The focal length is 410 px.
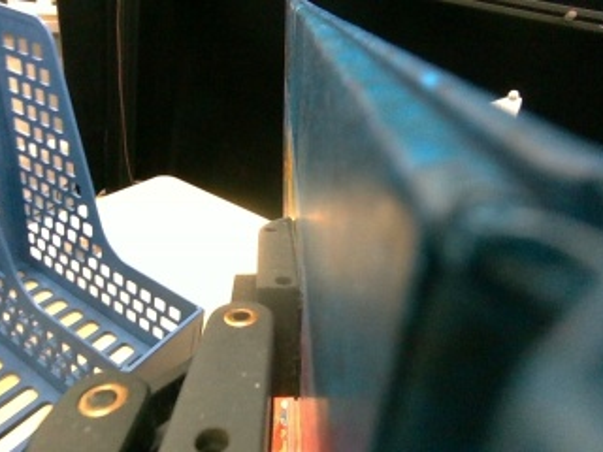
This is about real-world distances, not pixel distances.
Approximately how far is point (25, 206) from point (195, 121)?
124.4cm

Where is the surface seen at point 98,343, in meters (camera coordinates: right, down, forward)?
(-0.197, 0.115, 0.382)

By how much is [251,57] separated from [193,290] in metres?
1.07

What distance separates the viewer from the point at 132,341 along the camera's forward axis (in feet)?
1.27

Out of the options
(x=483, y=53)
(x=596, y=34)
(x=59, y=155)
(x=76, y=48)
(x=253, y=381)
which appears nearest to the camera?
(x=253, y=381)

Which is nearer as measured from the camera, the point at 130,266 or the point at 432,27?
the point at 130,266

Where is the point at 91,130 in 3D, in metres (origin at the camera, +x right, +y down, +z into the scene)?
(-0.805, -0.365, 1.503)

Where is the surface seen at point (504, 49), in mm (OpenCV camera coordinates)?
(447, -392, 940)

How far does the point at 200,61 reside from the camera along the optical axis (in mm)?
1462

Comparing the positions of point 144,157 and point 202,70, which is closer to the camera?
point 202,70

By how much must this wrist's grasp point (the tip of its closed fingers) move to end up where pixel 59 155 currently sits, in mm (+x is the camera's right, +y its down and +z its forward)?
(-216, -70, 232)

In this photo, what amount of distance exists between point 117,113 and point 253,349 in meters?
1.68

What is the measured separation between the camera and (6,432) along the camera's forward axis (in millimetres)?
294

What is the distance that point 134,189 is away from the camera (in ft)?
2.11

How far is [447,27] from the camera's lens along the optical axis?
0.99 metres

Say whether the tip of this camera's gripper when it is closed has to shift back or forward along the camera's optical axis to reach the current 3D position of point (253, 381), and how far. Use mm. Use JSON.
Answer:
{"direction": "back", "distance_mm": 49}

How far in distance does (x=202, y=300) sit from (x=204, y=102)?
120.9 centimetres

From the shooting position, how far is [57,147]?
34.4cm

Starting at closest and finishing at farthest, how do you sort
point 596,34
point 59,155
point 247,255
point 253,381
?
point 253,381 < point 59,155 < point 247,255 < point 596,34

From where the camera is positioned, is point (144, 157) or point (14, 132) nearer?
point (14, 132)

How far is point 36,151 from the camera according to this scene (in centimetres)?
35.8

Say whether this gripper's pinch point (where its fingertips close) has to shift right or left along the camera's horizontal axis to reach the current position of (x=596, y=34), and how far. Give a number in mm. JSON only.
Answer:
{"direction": "right", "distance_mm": 576}

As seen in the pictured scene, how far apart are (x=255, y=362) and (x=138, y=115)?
5.584ft

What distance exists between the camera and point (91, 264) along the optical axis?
391 millimetres

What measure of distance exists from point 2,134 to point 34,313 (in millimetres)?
189

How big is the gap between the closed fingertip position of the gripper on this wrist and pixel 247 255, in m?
0.46

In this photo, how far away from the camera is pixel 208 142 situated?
1.57 meters
